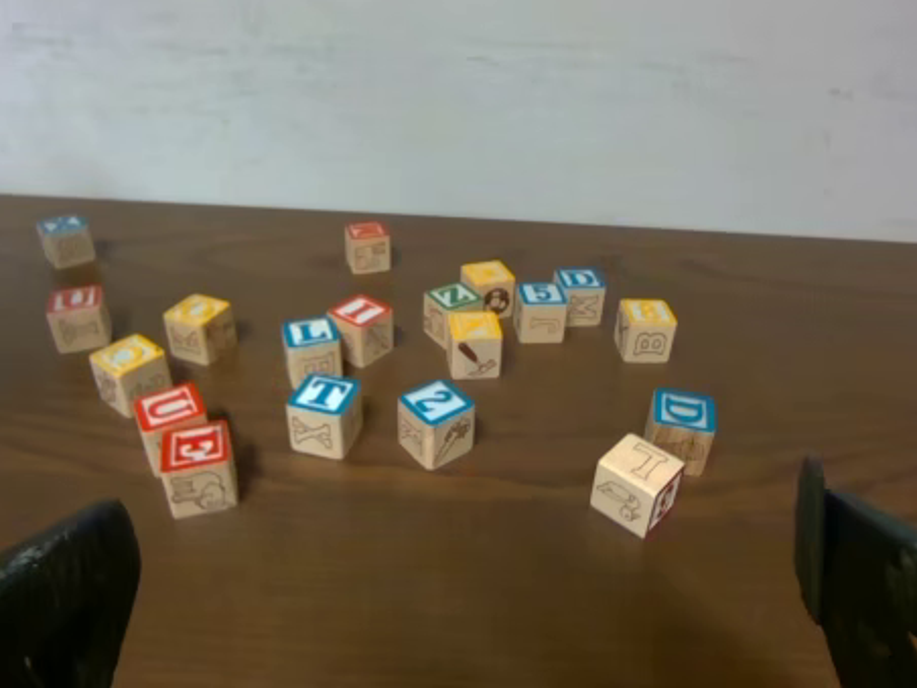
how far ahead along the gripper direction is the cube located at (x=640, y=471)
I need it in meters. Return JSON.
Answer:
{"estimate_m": 0.174}
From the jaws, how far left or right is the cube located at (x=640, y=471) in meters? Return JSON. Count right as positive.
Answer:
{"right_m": 0.081}
